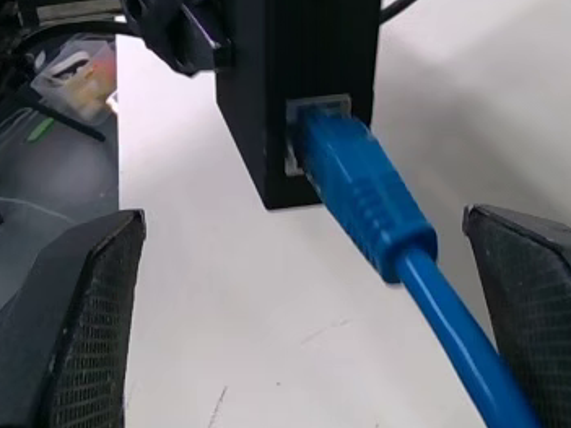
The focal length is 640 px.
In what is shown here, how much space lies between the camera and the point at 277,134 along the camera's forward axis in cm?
11.8

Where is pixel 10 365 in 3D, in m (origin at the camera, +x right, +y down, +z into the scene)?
(-0.027, 0.015, 0.062)

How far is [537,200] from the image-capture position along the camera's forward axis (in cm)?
22.7

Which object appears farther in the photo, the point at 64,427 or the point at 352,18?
the point at 352,18

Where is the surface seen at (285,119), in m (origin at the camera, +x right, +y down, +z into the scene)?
(0.000, -0.017, 0.117)

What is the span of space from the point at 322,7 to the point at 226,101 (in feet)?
0.116

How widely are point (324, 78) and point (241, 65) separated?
19 mm

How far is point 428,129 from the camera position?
274 mm

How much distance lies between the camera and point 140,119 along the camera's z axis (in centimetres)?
41.8

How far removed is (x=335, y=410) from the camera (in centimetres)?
21.1

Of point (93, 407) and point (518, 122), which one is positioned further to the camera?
point (518, 122)

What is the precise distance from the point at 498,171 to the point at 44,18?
0.629 feet

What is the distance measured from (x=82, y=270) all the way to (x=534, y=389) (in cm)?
5.7

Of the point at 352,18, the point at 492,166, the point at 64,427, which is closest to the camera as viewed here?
the point at 64,427

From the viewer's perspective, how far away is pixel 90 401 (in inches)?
2.75

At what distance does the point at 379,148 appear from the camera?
10.4cm

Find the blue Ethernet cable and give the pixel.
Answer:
[430,267]

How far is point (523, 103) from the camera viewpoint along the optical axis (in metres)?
0.258
